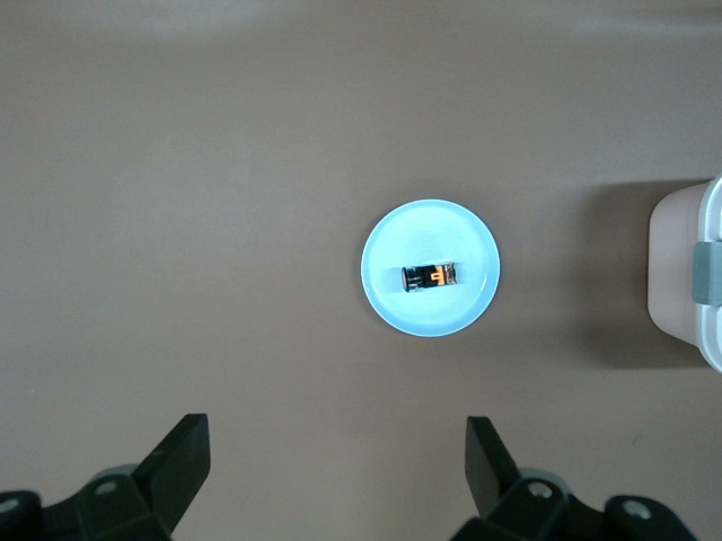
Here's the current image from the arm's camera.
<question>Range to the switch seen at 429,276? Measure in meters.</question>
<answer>about 0.573 meters</answer>
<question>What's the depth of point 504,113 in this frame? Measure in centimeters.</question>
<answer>about 58.7 centimeters</answer>
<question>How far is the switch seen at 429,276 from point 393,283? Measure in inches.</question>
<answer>about 2.3 inches</answer>
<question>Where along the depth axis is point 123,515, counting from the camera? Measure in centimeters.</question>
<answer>about 9.3 centimeters</answer>
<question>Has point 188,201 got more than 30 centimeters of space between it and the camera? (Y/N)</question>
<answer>Y</answer>
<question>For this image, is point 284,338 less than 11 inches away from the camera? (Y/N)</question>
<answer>N</answer>
